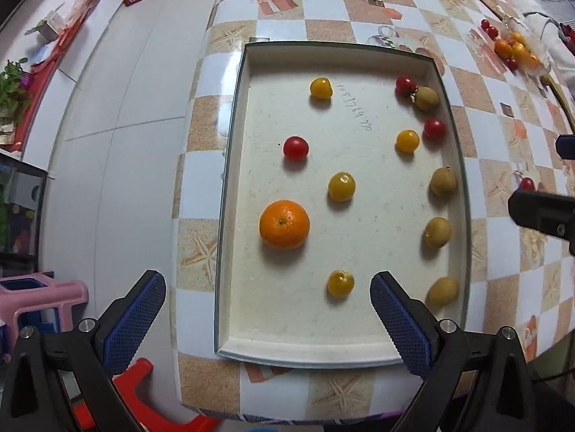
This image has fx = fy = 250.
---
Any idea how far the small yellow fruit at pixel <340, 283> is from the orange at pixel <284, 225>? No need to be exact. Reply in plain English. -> About 64 millimetres.
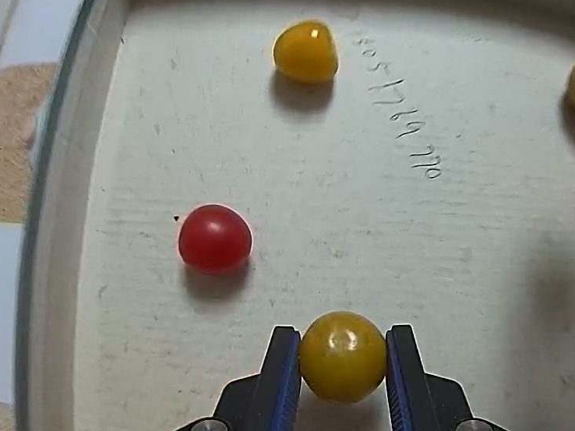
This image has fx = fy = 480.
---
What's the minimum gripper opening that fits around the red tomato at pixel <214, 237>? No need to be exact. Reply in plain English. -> It's about 23 millimetres across.
